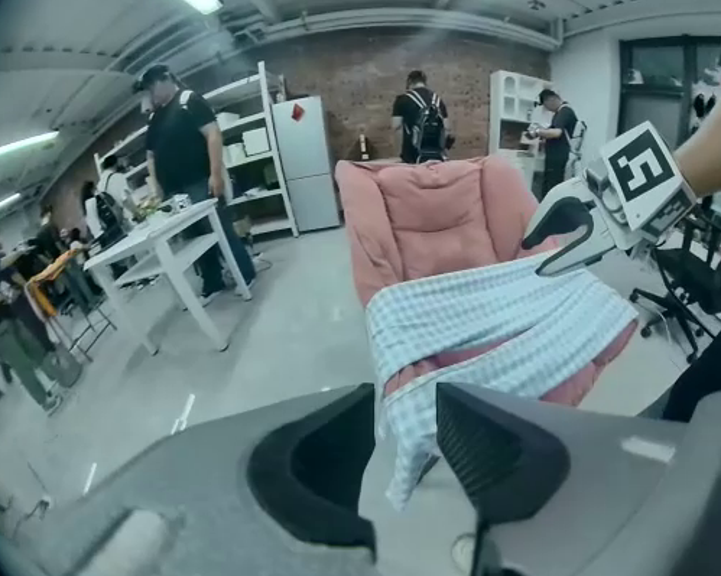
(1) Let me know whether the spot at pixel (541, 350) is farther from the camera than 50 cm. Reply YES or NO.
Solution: NO
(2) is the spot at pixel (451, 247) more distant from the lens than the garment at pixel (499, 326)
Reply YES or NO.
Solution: YES
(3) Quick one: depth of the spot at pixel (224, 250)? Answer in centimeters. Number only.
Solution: 147.2
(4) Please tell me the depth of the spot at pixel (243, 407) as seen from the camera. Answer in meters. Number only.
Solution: 0.979
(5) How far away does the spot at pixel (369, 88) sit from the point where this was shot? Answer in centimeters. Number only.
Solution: 220.2
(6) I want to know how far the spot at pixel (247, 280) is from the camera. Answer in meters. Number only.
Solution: 1.860
